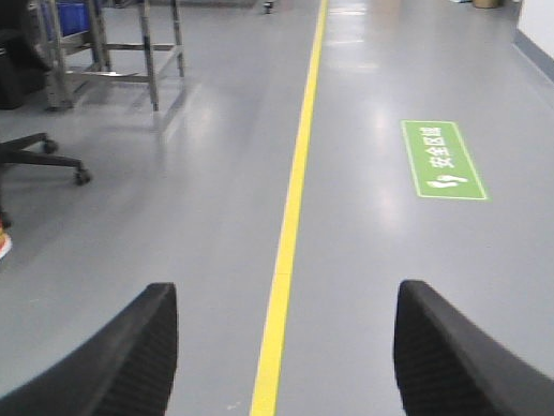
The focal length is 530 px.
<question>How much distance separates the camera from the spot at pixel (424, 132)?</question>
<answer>~2.59m</answer>
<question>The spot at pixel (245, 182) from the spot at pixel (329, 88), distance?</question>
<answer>~1.18m</answer>
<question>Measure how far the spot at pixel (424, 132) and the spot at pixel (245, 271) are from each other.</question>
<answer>~1.34m</answer>
